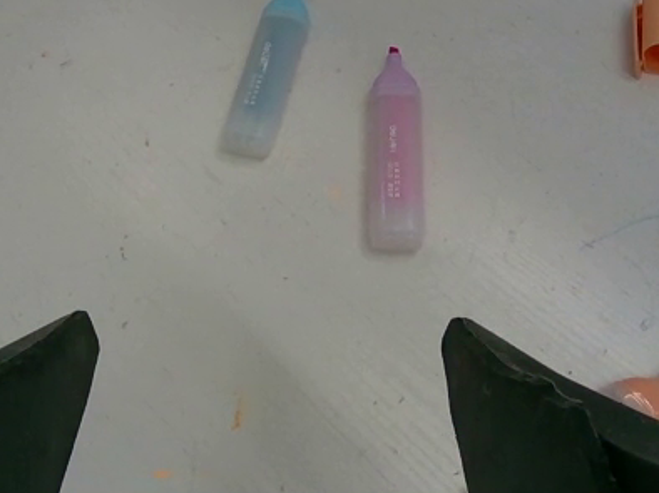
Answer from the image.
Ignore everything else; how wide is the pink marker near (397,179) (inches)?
0.9 inches
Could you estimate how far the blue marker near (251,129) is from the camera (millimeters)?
303 millimeters
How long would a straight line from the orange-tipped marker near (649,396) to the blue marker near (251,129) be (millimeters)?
201 millimeters
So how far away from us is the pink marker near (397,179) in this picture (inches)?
11.3 inches
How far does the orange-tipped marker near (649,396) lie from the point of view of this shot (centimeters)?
25.2 centimeters
